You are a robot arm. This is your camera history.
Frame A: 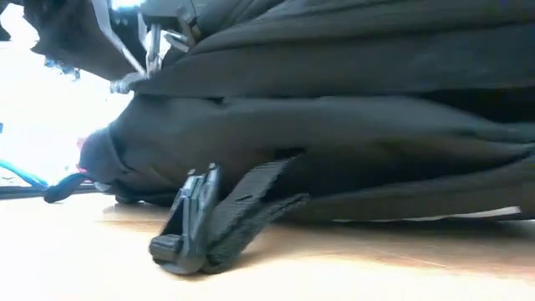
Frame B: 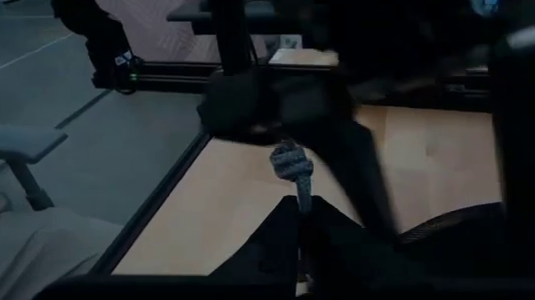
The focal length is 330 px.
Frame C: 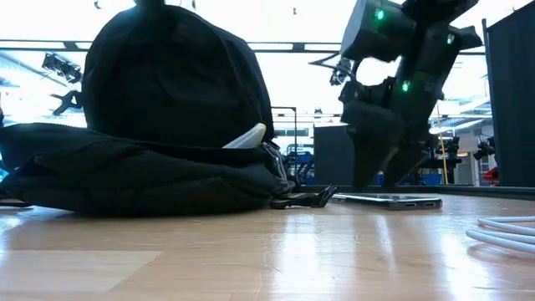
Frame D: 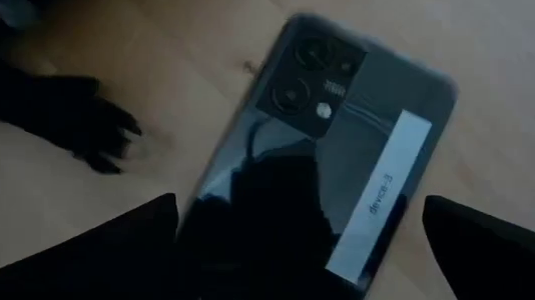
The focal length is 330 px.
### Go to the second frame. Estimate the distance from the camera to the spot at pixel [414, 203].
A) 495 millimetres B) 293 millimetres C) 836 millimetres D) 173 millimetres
B

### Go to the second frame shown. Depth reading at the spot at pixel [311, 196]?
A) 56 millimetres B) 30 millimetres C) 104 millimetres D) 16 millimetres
C

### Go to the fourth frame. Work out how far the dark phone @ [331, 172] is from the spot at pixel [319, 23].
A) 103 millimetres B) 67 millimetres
B

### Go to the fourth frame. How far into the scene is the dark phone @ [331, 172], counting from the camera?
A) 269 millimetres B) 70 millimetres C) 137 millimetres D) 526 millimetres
C

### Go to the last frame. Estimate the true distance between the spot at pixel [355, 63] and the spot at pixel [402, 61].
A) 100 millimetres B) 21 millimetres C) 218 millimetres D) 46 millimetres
B

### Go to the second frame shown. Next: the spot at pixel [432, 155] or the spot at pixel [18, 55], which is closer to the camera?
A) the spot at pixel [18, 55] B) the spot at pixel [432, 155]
B

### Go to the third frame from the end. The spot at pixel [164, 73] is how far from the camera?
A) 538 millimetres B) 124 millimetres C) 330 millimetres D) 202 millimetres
A

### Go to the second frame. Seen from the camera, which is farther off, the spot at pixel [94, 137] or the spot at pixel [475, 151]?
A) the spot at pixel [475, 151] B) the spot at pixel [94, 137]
B

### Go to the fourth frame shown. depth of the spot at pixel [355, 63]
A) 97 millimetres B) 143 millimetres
B

